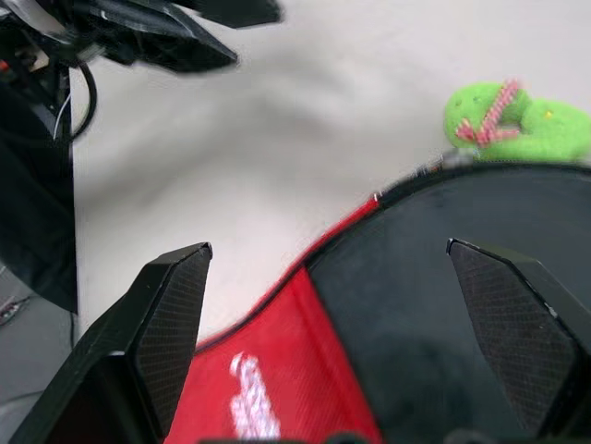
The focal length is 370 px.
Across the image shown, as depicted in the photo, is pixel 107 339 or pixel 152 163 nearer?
pixel 107 339

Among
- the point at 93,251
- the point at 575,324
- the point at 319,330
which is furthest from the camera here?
the point at 93,251

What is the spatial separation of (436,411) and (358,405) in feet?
0.10

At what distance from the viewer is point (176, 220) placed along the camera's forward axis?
24.4cm

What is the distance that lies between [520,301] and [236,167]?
0.694 ft

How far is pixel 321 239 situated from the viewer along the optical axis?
0.20m

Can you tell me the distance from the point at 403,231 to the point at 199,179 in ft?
0.48

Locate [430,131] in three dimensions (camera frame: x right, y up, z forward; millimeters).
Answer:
(94, 60, 243)

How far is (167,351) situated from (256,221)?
0.16 meters

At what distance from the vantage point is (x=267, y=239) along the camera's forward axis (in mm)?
219

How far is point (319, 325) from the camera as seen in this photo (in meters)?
0.18

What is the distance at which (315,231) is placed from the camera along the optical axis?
8.40 inches

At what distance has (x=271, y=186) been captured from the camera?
242 millimetres

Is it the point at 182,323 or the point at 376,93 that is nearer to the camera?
the point at 182,323

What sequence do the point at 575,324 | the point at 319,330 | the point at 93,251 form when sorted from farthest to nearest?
the point at 93,251, the point at 319,330, the point at 575,324

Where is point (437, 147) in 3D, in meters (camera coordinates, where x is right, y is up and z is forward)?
(0.094, 0.047, 0.231)

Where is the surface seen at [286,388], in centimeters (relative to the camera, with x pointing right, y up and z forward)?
(-0.2, -7.6, 16.5)

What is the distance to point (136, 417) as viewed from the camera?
2.50 inches

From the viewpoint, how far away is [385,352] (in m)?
0.17

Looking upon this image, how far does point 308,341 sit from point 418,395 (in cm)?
5.3

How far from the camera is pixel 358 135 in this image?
0.836ft

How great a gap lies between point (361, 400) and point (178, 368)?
4.27 inches

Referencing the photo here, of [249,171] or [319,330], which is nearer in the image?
[319,330]
